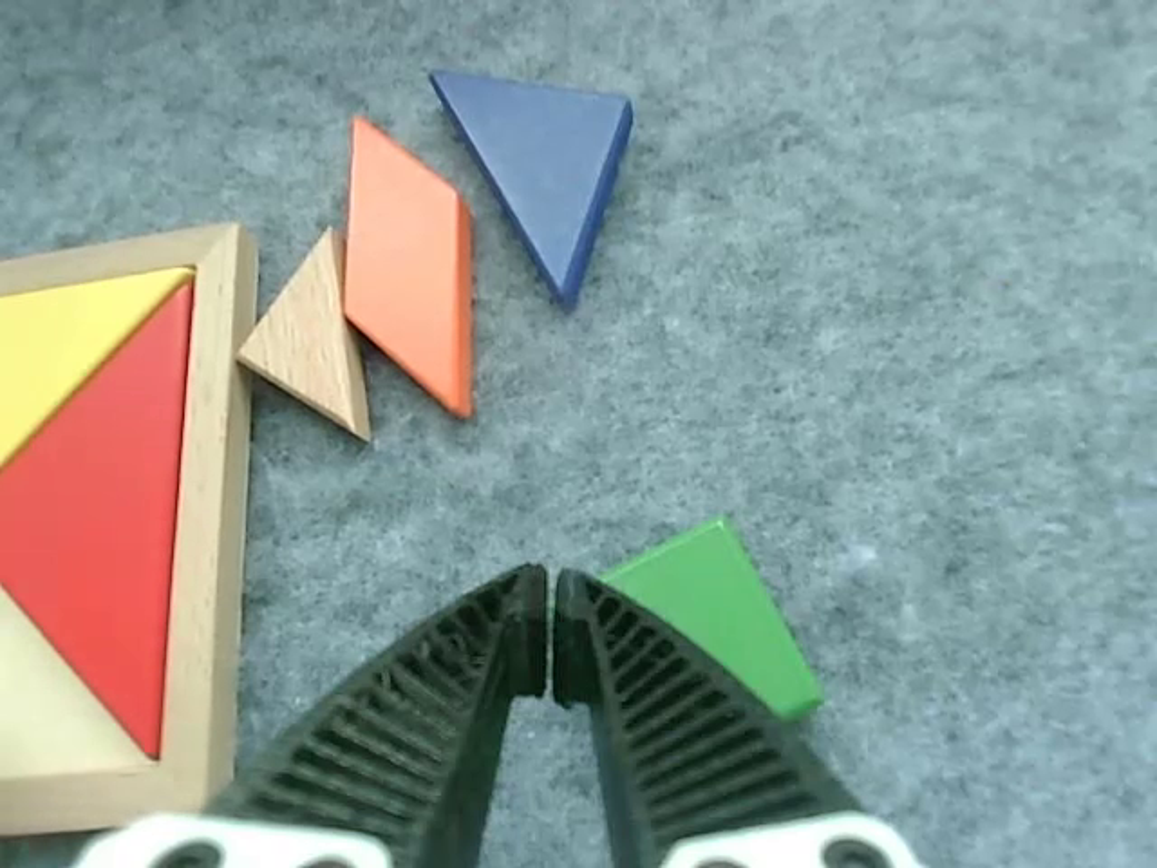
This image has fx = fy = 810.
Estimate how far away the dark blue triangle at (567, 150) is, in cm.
16.7
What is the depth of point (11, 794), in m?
0.146
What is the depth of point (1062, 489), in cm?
14.4
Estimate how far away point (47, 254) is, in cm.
18.3
